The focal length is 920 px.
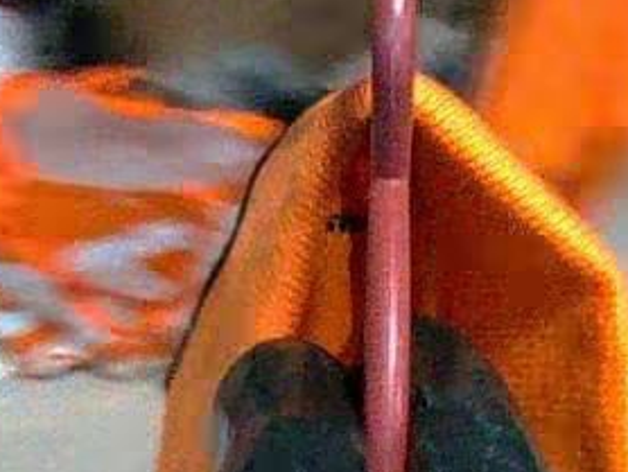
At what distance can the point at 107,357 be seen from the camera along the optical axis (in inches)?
37.64

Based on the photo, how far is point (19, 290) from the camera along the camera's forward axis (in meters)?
0.862

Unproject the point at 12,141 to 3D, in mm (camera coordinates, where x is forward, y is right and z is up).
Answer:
(871, -291, 90)

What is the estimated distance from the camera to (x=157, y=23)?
3.620ft

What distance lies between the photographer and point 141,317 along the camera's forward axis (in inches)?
35.90

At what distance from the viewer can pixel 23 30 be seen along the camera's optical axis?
1089 mm

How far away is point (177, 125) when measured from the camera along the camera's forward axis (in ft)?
2.840

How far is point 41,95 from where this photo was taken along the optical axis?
894 millimetres

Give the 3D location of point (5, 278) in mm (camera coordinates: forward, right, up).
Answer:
(853, -295, -42)

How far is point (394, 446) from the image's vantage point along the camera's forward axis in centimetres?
7.3

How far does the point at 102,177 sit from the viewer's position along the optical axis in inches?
33.36
